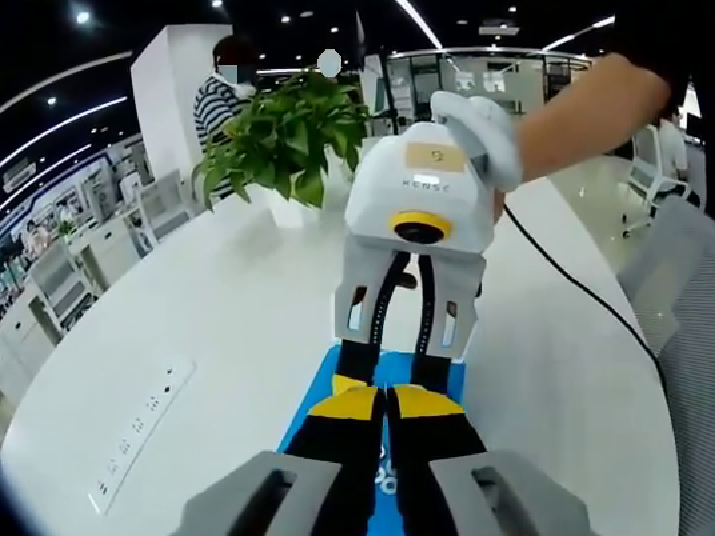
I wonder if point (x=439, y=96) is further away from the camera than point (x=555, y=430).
No
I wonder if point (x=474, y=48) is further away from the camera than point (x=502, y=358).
Yes
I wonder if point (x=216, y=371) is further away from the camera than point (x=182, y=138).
No
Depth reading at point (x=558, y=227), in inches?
17.0 inches.
